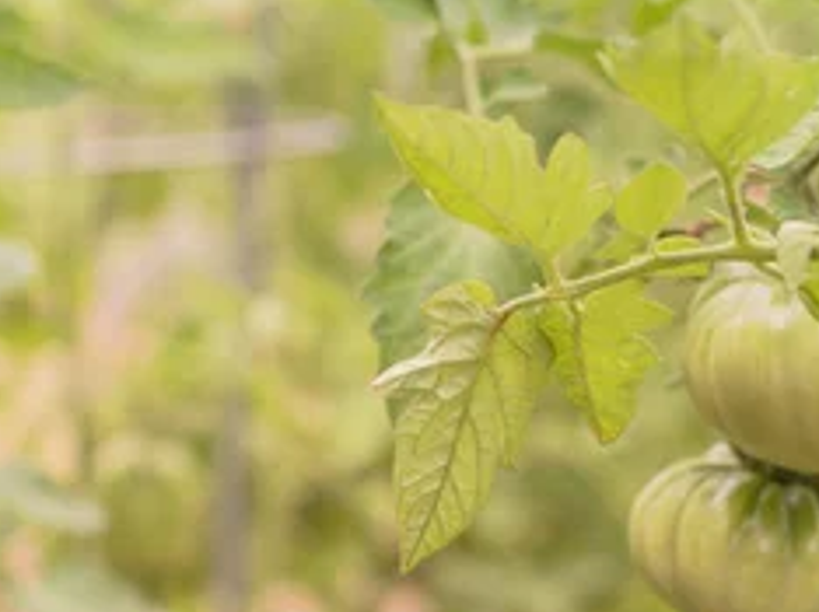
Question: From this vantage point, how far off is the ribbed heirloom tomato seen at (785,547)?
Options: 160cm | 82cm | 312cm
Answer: 82cm

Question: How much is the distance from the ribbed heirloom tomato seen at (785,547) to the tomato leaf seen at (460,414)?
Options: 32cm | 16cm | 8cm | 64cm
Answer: 16cm

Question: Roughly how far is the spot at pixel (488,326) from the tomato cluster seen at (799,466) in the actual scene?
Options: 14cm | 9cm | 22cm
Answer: 14cm

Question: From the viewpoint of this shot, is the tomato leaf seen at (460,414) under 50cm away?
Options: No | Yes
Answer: No

